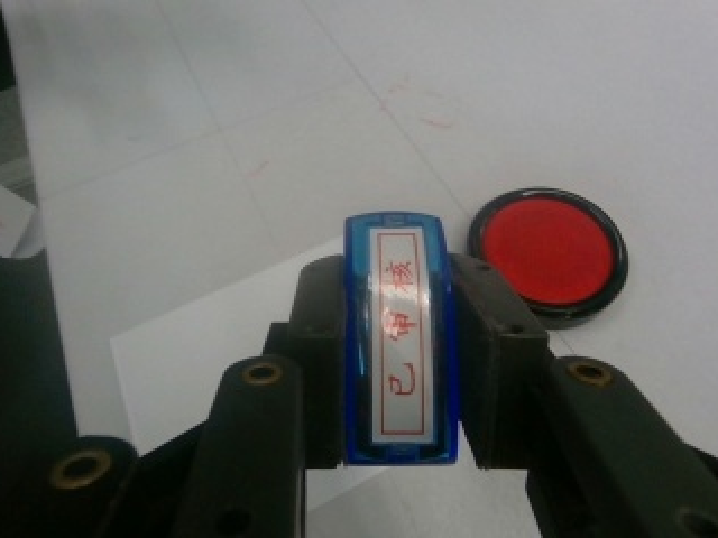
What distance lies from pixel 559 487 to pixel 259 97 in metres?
0.280

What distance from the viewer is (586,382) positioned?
0.069m

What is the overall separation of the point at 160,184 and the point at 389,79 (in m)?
0.148

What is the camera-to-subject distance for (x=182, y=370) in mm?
211

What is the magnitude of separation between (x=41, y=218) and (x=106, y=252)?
1.95 inches

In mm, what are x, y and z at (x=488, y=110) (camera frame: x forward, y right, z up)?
(280, 74, 91)

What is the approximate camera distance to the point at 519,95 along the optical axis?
0.284 meters

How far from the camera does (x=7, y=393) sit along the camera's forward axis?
0.219m

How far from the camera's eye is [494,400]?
7.5 cm

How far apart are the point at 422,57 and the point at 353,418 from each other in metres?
0.279

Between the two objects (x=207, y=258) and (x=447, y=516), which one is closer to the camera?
(x=447, y=516)

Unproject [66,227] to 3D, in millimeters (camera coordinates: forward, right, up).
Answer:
(254, -155, 22)

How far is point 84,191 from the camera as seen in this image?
0.266 metres

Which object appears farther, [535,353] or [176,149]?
[176,149]

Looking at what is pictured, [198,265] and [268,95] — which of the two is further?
[268,95]

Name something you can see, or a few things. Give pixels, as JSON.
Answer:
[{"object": "blue plastic stamp", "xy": [400, 337]}]

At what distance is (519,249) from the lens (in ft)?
0.714

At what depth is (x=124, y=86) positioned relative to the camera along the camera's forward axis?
1.010 feet
